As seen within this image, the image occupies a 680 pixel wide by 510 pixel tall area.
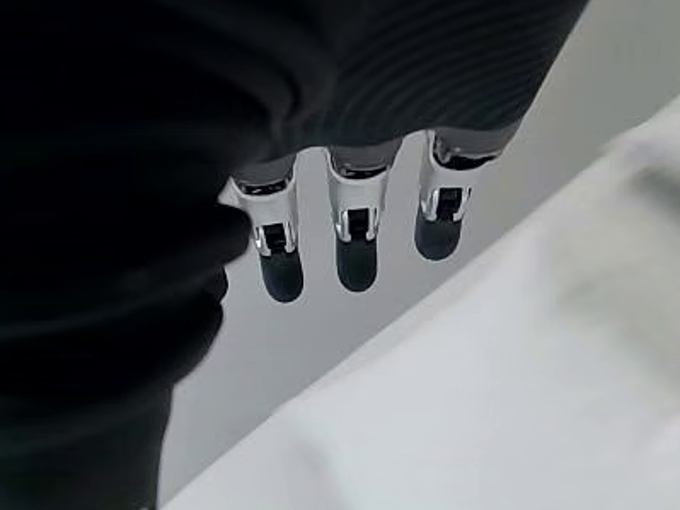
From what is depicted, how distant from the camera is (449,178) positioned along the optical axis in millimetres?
155

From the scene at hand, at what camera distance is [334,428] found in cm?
58.0

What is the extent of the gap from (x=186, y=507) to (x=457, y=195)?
2.144 feet

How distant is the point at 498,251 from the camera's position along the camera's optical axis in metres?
0.57

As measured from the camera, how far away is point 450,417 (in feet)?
1.69

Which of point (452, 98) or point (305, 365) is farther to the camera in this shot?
point (305, 365)

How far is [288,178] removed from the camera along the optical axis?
144mm

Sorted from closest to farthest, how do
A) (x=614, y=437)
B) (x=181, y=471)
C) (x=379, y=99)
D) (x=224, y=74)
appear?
(x=224, y=74) → (x=379, y=99) → (x=614, y=437) → (x=181, y=471)

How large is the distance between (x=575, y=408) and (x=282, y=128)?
49.2 centimetres

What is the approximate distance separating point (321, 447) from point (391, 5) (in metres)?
0.58

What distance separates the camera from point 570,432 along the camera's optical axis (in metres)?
0.48

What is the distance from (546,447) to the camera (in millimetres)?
479

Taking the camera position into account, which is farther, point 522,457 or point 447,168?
point 522,457

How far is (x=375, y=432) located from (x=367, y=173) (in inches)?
17.70

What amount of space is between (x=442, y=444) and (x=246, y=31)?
0.51 meters

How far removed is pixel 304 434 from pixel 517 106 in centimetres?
58.2

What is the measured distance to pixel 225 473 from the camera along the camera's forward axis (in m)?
0.68

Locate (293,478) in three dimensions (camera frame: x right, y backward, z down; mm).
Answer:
(-59, -663, 288)

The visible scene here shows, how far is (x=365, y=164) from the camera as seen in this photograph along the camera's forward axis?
142mm

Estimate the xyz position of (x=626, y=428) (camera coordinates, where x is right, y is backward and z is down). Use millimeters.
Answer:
(250, -470, 153)

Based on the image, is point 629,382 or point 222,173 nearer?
point 222,173

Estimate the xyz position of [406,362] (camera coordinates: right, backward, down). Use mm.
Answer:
(69, -553, 112)

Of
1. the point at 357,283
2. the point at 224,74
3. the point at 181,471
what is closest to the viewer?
the point at 224,74
